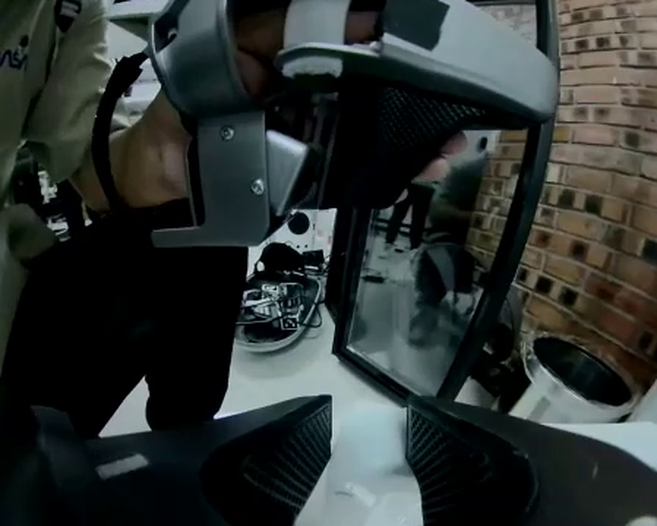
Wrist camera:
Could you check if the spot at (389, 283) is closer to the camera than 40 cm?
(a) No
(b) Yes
(a) No
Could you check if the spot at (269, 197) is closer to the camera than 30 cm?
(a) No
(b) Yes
(b) Yes
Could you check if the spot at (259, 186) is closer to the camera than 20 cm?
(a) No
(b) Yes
(b) Yes
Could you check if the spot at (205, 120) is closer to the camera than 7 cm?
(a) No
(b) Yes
(a) No
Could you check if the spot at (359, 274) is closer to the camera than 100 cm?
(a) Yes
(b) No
(a) Yes
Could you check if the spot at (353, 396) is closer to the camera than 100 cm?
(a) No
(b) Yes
(b) Yes
